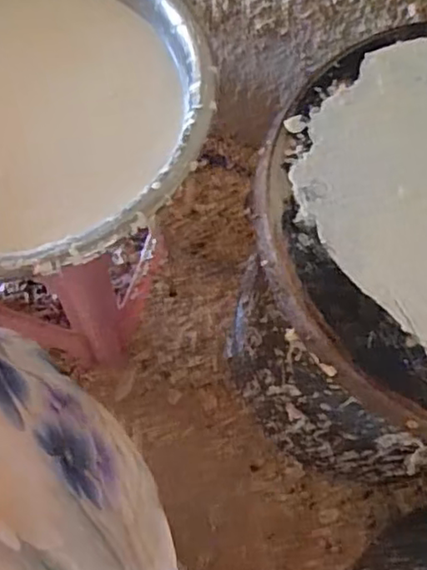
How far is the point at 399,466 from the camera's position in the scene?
3.385 ft

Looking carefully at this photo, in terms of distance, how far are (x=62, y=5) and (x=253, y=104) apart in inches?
25.39

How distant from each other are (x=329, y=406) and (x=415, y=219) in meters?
0.32

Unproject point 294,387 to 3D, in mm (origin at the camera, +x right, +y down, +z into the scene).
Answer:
(126, 161, 1012)

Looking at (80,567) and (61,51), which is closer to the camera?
(80,567)

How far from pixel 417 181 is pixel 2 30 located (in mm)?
623

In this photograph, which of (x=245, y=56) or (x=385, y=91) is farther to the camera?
(x=245, y=56)

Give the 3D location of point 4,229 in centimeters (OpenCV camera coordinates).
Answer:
(-29.5, -7.8, 87.5)

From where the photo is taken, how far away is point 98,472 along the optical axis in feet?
1.32

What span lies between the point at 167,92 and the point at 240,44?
521 millimetres

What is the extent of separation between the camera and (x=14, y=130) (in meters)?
0.90

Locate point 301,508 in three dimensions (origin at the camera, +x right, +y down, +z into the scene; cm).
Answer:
(17.7, 45.4, 131.2)

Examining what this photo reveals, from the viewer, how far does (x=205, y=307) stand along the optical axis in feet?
4.84

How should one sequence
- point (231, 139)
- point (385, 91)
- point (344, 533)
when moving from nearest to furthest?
1. point (385, 91)
2. point (344, 533)
3. point (231, 139)

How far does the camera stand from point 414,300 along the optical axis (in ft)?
2.43

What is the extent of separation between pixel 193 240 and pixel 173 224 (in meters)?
0.07

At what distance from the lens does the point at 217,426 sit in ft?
4.47

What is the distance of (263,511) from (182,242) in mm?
629

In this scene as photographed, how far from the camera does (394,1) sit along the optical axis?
1.14m

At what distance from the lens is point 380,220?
0.77 metres

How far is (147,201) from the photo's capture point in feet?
2.61

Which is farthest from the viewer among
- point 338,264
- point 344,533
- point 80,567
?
point 344,533

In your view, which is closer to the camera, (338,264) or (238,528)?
(338,264)
